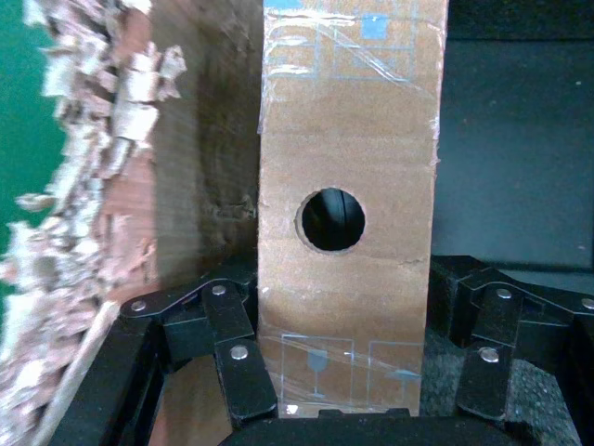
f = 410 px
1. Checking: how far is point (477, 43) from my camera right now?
Roughly 32.6 cm from the viewpoint.
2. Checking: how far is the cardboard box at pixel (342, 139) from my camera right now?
Roughly 12.3 cm from the viewpoint.
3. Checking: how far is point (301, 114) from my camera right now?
Roughly 12.4 cm from the viewpoint.
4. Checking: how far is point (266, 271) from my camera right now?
Roughly 12.8 cm from the viewpoint.
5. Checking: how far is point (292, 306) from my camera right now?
Roughly 12.8 cm from the viewpoint.
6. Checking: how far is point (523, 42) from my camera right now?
Roughly 32.1 cm from the viewpoint.
